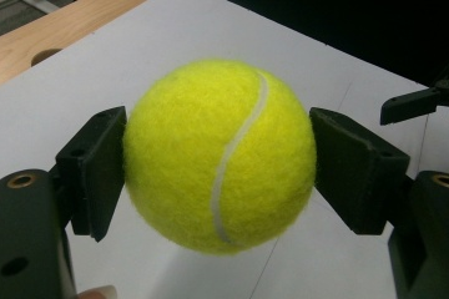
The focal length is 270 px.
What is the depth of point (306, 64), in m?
0.354
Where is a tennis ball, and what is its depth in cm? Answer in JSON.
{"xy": [218, 140], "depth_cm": 7.8}
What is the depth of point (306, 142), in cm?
8.8
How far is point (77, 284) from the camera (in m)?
0.178
